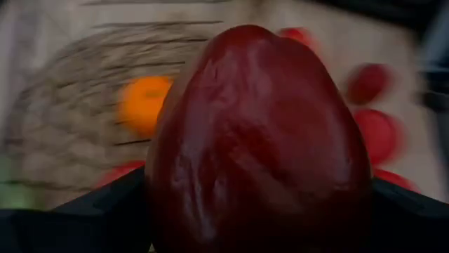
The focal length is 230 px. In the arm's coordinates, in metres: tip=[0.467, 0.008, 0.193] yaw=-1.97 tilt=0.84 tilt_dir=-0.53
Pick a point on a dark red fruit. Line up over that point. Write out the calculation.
Dark red fruit: at (256, 140)
Going straight down, the gripper lands at: (247, 168)
Error right in the image ≈ -0.009 m, after correcting for the viewing angle (in raw pixels, the point is right of the landing spot)
Error up in the image ≈ -0.008 m, after correcting for the viewing angle (in raw pixels, the point is above the landing spot)
Image right, in the arm's axes = (cos(yaw), sin(yaw)) = (cos(-1.97), sin(-1.97)) = (-0.389, -0.921)
Image up, in the arm's axes = (-sin(yaw), cos(yaw)) = (0.921, -0.389)
Move = error right * image right + error up * image up = -0.009 * (-0.389, -0.921) + (-0.008) * (0.921, -0.389) = (-0.004, 0.011) m
Target = tip + move = (0.467, 0.008) + (-0.004, 0.011) = (0.463, 0.019) m
Length of the move = sqrt((-0.004)^2 + 0.011^2) = 0.012 m
Lined up already (within 0.02 m)? 0.012 < 0.02, so yes
